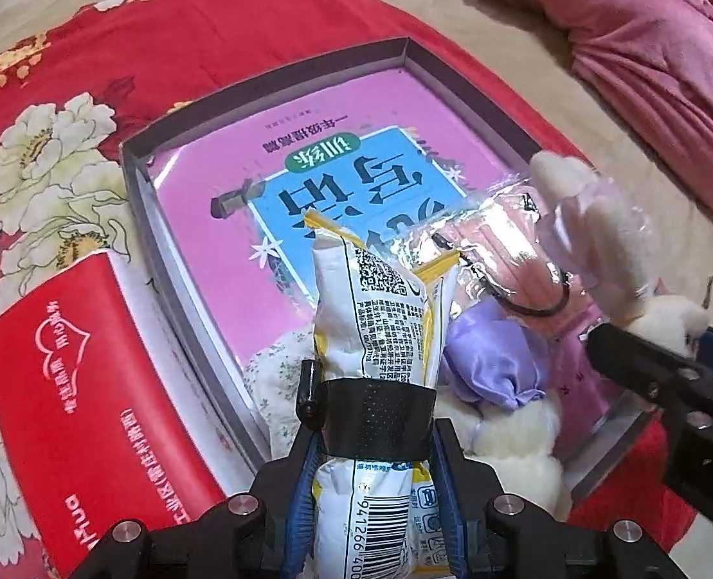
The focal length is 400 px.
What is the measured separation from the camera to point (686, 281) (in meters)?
0.234

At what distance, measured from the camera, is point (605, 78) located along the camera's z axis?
0.290 meters

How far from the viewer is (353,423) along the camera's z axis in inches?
3.51

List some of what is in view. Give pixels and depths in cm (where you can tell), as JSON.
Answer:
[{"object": "rabbit", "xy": [600, 234], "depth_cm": 11.0}, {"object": "shallow grey box", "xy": [143, 221], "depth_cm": 19.2}, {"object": "white plush", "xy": [515, 450], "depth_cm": 13.6}, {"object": "red flowered blanket", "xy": [33, 110]}, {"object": "red tissue pack", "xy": [71, 399], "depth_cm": 9.6}]

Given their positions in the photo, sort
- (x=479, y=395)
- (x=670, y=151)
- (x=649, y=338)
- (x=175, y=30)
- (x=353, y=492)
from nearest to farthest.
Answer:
1. (x=353, y=492)
2. (x=649, y=338)
3. (x=479, y=395)
4. (x=670, y=151)
5. (x=175, y=30)

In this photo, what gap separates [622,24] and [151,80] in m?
0.436

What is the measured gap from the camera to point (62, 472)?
0.085m

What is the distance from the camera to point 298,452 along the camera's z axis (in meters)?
0.092

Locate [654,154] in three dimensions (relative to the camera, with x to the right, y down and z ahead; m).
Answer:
(0.284, -0.140, 0.290)

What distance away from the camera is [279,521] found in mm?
71

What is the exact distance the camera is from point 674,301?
0.112 meters

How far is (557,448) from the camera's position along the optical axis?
172 mm

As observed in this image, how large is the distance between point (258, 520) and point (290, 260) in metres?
0.154

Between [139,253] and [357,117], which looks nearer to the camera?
[139,253]

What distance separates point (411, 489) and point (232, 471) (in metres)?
0.056

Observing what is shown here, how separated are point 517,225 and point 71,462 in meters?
0.225

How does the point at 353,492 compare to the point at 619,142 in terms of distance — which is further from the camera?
the point at 619,142

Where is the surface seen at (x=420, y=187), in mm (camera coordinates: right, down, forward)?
(38, -63, 234)
